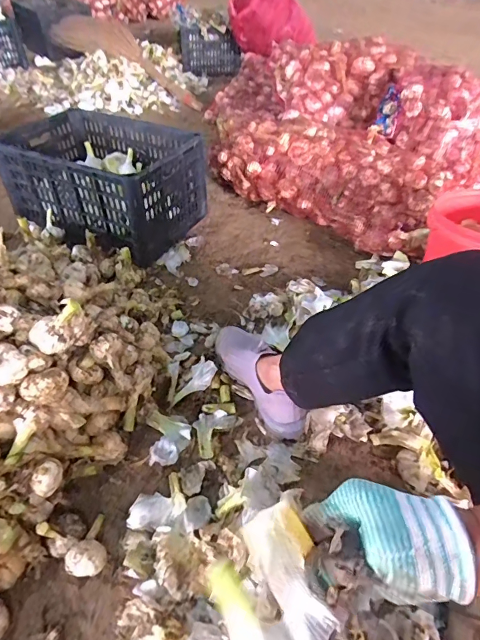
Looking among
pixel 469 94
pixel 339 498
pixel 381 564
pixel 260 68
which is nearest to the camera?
pixel 381 564

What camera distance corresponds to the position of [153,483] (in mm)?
598

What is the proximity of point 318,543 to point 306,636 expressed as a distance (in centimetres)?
5.0

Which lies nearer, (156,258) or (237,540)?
(237,540)

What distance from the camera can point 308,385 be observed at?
56.8cm

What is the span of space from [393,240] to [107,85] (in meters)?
1.44

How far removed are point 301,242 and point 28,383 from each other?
769 mm

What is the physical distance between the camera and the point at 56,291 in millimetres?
650

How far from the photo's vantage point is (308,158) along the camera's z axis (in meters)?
1.04

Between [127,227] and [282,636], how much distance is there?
80.3cm

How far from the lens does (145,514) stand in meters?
0.55

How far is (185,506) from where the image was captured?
0.55 metres

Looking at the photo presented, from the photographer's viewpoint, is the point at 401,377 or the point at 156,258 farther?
the point at 156,258

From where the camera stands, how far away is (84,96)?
1689 millimetres

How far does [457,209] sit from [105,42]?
1.81m

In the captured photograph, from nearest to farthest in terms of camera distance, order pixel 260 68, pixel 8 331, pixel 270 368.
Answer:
pixel 8 331 → pixel 270 368 → pixel 260 68

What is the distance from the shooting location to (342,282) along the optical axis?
96.6 centimetres

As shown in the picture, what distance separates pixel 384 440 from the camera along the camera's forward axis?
0.67 m

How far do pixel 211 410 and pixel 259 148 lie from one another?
751 millimetres

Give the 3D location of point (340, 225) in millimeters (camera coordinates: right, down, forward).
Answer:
(266, -252, 1052)

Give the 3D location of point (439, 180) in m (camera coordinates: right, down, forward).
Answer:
(0.510, -0.357, 1.009)

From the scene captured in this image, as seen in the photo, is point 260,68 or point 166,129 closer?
point 166,129

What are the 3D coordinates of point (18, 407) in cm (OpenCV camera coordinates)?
(-27.7, 10.9, 50.2)
